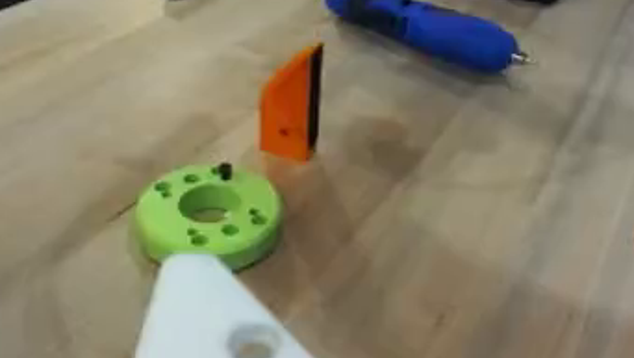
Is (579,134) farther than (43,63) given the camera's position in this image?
No

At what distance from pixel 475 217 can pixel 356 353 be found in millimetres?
146

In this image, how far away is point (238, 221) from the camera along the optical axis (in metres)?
0.407

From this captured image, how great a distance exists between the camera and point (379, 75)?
0.612 metres

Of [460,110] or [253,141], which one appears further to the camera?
[460,110]

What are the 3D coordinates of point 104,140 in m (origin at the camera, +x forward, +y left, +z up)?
(0.506, 0.157, 0.029)

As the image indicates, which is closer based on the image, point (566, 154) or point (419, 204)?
point (419, 204)

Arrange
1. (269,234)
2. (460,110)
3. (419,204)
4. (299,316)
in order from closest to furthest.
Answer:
(299,316), (269,234), (419,204), (460,110)

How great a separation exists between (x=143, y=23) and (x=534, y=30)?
0.406m

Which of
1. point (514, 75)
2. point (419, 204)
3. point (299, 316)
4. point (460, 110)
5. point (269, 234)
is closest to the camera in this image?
point (299, 316)

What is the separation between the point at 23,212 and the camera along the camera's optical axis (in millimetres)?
436

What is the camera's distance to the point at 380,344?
362 mm

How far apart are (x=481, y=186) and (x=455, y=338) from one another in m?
0.147

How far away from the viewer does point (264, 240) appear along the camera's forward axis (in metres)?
0.402

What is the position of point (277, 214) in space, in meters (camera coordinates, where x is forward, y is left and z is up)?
(0.415, 0.024, -0.022)

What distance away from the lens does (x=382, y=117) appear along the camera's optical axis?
0.552 m

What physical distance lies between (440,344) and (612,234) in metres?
0.164

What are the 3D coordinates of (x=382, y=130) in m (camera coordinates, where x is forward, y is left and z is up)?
(0.536, -0.053, 0.038)

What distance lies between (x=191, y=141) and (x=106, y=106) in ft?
0.287

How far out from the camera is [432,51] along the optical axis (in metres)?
0.633

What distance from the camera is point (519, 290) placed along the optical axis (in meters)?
0.401

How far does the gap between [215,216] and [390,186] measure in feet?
0.412

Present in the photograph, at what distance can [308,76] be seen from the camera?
1.493 ft
